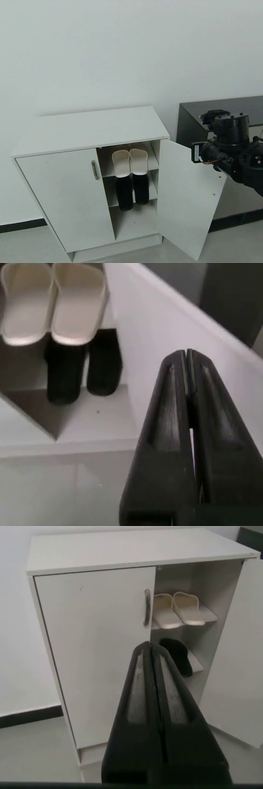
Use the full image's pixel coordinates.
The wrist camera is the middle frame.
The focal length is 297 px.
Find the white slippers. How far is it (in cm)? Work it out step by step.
Position in the image: (77, 305)
Edge pixels: (6, 301), (105, 301)
Apparent size = 105 - 6 = 99 px
Actual size ≈ 17.4 cm
Distance from the camera = focal length · actual size / apparent size = 297 · 17.4 / 99 = 52.2 cm
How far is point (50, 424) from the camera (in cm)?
91.4
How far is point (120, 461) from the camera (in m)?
1.04
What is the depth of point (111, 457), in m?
1.04
